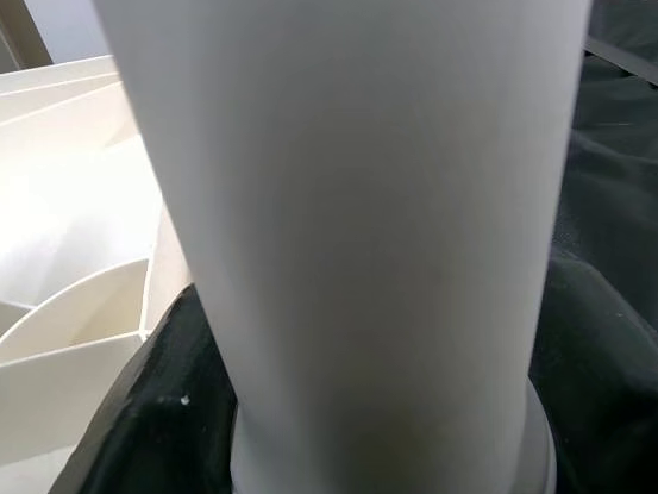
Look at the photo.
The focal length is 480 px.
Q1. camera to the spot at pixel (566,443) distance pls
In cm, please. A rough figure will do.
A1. Around 6 cm

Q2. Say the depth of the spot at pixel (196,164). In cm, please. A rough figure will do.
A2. Around 5 cm

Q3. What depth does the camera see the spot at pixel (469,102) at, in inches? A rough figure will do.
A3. Around 2 in

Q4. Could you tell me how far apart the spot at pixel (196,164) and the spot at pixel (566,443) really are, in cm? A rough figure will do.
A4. Around 6 cm

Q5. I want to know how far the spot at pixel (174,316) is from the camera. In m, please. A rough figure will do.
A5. Around 0.07 m

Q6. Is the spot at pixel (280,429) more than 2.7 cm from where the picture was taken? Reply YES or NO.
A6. YES

